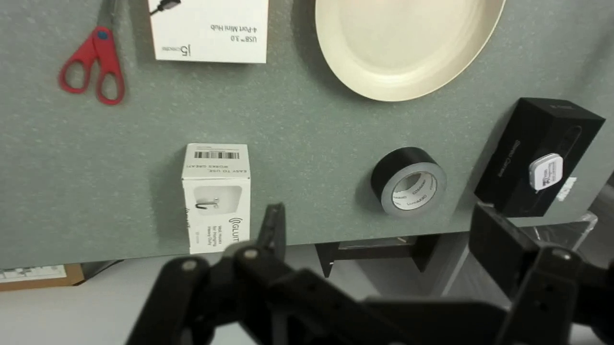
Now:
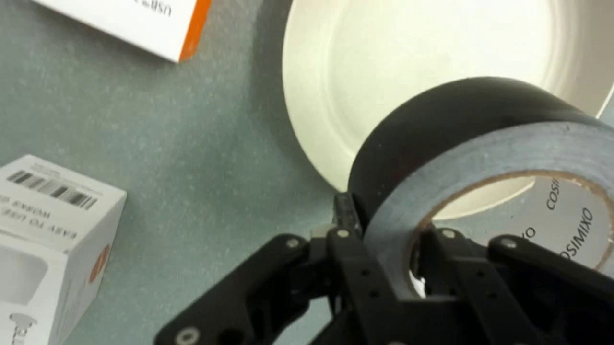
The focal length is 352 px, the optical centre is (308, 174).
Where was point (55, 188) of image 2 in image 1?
[217, 154]
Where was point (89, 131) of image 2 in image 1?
[217, 117]
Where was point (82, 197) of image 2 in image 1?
[231, 154]
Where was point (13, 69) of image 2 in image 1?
[169, 98]
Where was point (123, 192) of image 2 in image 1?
[245, 145]
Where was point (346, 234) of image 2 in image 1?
on the gripper
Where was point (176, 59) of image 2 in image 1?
[264, 62]
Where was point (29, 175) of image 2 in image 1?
[201, 152]
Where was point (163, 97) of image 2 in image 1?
[252, 83]
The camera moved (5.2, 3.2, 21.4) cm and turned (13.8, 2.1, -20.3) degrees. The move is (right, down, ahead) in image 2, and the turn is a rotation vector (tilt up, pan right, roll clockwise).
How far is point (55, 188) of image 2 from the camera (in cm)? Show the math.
Same point in image 1: (217, 154)
Lens distortion: small
Without the rotation = (217, 154) rotated by (-13.8, -2.1, 20.3) degrees = (201, 205)
Shift in x = 201 - 55 = 146 px
Pixels from centre = 201 - 308 = -107 px
Depth = (focal length * move right - pixels from centre * move ahead) / shift = (352 * 5.2 - (-107) * 21.4) / 146 = (1830.4 - (-2289.8)) / 146 = 4120.2 / 146 = 28.2 cm
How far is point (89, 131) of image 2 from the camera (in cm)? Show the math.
Same point in image 1: (217, 117)
Lens distortion: small
Without the rotation = (217, 117) rotated by (-13.8, -2.1, 20.3) degrees = (216, 170)
Shift in x = 216 - 89 = 127 px
Pixels from centre = 216 - 308 = -92 px
Depth = (focal length * move right - pixels from centre * move ahead) / shift = (352 * 5.2 - (-92) * 21.4) / 127 = (1830.4 - (-1968.8)) / 127 = 3799.2 / 127 = 29.9 cm
